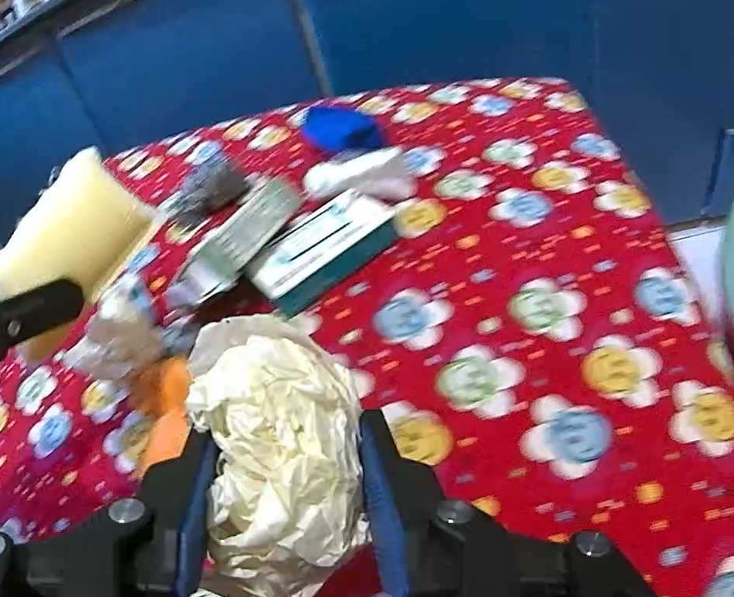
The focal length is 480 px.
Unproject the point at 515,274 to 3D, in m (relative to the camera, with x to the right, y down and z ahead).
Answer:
(0.085, -0.013, 0.261)

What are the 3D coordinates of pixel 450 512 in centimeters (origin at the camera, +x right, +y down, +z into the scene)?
(1.6, 3.9, 7.9)

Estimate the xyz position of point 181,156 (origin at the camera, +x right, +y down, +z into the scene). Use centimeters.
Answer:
(-19.6, -15.5, 46.6)

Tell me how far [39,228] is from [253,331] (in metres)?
0.13

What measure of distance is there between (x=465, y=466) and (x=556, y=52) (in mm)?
723

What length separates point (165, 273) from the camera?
1.079ft

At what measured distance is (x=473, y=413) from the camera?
0.684 feet

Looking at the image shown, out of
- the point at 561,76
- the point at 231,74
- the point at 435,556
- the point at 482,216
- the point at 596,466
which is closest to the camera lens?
the point at 435,556

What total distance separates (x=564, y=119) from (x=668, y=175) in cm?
69.7

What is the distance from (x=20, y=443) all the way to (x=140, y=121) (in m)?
0.60

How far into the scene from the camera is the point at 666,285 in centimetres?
23.1

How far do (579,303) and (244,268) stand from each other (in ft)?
0.65

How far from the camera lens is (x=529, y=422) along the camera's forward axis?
0.656 ft

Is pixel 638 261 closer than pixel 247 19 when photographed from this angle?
Yes

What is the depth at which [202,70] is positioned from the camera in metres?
0.63

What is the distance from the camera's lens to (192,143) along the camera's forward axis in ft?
1.58

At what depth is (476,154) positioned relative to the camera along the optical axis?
0.35 meters

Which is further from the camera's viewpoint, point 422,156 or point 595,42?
point 595,42

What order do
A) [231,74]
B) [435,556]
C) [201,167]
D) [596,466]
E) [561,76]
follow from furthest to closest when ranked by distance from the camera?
[561,76] > [231,74] > [201,167] > [596,466] > [435,556]

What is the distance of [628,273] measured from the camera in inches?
9.55

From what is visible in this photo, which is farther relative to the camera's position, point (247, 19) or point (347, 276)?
point (247, 19)

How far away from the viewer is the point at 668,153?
817mm

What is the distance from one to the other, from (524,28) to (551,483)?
698 mm
